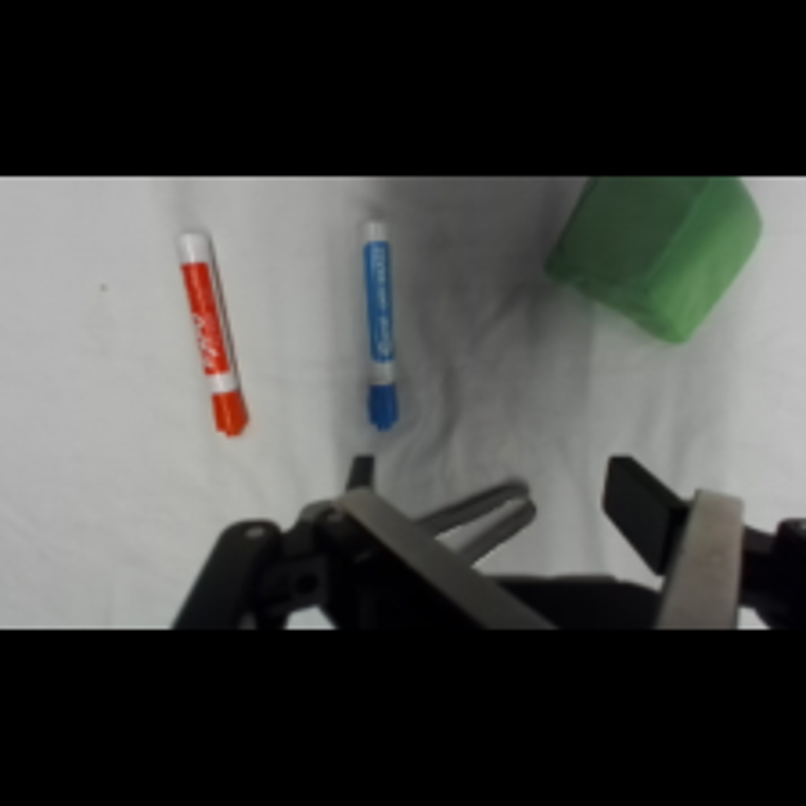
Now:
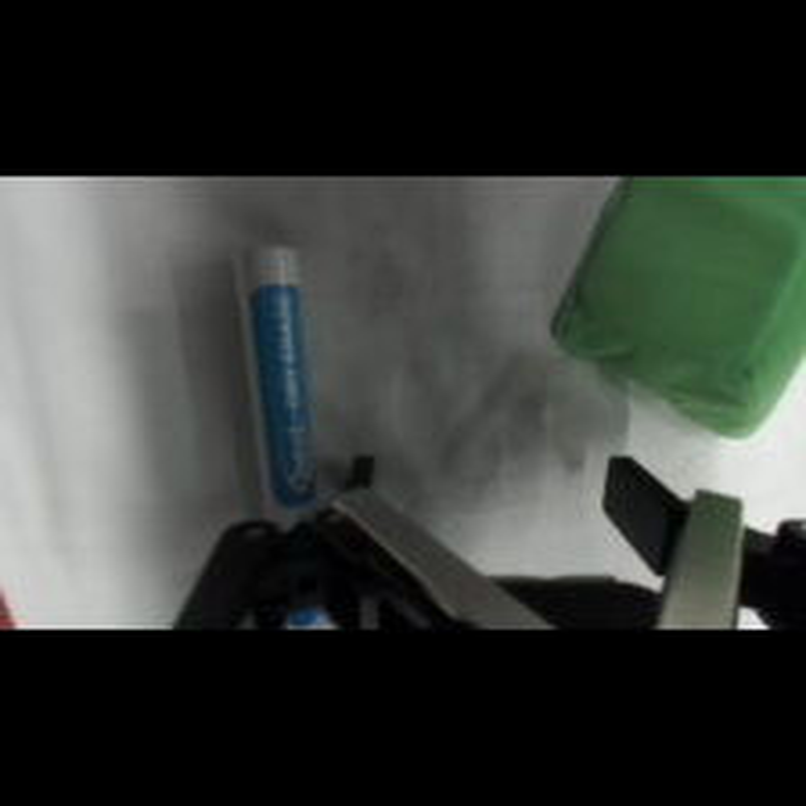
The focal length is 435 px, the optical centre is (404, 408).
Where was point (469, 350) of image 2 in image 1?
[487, 280]
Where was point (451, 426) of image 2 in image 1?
[474, 326]
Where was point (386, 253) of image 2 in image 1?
[439, 222]
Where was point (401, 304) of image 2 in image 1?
[446, 251]
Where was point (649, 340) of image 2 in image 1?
[594, 271]
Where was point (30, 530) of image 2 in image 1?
[259, 365]
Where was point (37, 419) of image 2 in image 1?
[265, 310]
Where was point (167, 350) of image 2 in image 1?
[323, 277]
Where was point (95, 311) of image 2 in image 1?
[291, 257]
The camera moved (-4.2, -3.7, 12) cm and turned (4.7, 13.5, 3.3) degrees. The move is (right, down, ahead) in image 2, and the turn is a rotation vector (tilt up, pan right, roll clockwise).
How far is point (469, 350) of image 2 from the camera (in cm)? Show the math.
Match in image 1: (487, 280)
Lens distortion: small
Without the rotation = (487, 280) rotated by (-4.7, -13.5, -3.3) degrees = (377, 318)
Shift in x = 377 - 469 = -92 px
Pixels from centre = 377 - 404 = -27 px
Depth = (focal length × move right - pixels from centre × move ahead) / shift = (435 × (-4.2) - (-27) × 12) / (-92) = (-1827 - (-324)) / (-92) = -1503 / (-92) = 16.3 cm
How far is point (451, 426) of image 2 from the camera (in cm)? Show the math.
Match in image 1: (474, 326)
Lens distortion: small
Without the rotation = (474, 326) rotated by (-4.7, -13.5, -3.3) degrees = (367, 362)
Shift in x = 367 - 451 = -84 px
Pixels from centre = 367 - 404 = -37 px
Depth = (focal length × move right - pixels from centre × move ahead) / shift = (435 × (-4.2) - (-37) × 12) / (-84) = (-1827 - (-444)) / (-84) = -1383 / (-84) = 16.5 cm
